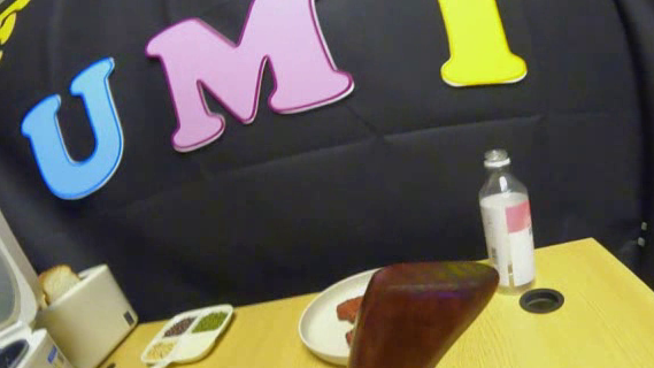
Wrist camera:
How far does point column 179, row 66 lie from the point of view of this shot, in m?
0.657
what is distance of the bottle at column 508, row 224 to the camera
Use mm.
379
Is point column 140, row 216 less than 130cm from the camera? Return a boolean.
true
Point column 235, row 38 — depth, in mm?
633
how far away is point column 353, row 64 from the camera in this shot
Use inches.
24.3
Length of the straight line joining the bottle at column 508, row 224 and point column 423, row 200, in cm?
27.2
